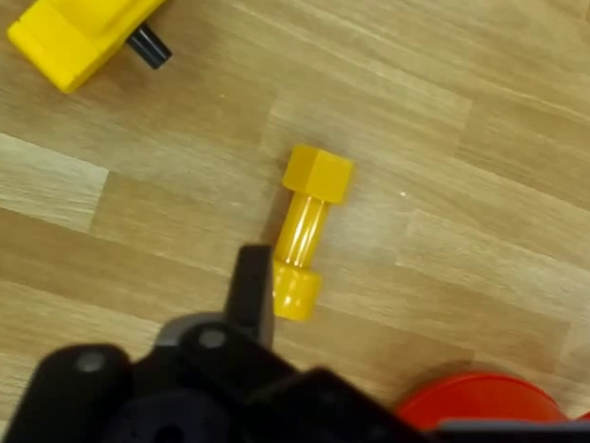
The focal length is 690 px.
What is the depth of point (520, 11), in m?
0.312
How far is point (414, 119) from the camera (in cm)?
30.5
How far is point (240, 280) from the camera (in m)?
0.138
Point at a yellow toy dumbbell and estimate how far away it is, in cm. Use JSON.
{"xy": [318, 171], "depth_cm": 27.0}
